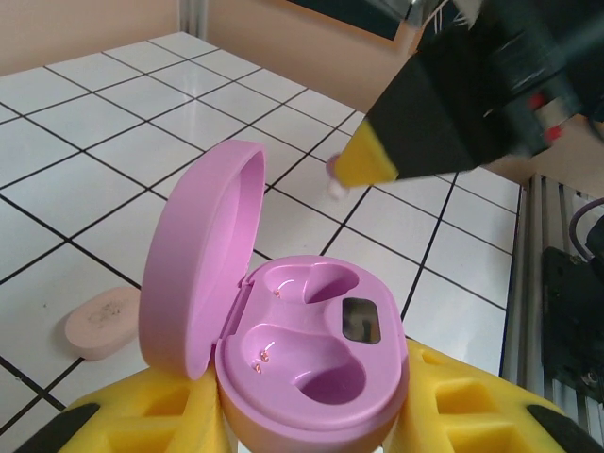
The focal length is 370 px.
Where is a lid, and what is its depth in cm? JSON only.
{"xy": [202, 245], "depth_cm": 6.1}
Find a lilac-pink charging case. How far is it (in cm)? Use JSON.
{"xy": [303, 335], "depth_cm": 7.9}
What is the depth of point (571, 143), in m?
0.599
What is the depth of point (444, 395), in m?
0.070
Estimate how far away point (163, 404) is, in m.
0.067
